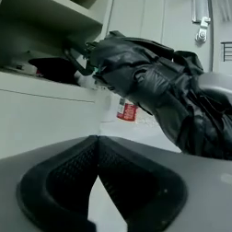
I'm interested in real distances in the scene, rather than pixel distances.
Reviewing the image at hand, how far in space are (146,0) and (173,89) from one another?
0.259 meters

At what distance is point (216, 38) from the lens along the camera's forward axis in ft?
0.692

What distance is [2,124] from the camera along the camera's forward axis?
20.6 centimetres

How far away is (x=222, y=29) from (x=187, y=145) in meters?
0.239

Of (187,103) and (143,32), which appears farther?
(143,32)

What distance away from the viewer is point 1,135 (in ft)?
0.691

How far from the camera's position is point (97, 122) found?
14.10 inches

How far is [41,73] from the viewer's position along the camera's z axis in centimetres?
39.3

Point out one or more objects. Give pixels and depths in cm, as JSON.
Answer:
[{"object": "umbrella", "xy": [168, 82], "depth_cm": 13.3}]

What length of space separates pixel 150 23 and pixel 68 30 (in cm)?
35.6

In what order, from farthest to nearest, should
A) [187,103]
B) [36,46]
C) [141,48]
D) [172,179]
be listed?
[36,46], [141,48], [187,103], [172,179]

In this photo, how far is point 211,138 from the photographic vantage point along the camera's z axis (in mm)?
115

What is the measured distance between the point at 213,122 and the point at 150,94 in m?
0.066

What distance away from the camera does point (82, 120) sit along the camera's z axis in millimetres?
326

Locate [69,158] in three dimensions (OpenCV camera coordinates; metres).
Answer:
(-0.027, 0.026, 0.083)

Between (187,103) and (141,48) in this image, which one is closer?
(187,103)

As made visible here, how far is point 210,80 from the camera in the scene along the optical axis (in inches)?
4.43

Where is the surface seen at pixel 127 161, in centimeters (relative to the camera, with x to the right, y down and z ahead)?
(0.7, 2.8, 8.8)
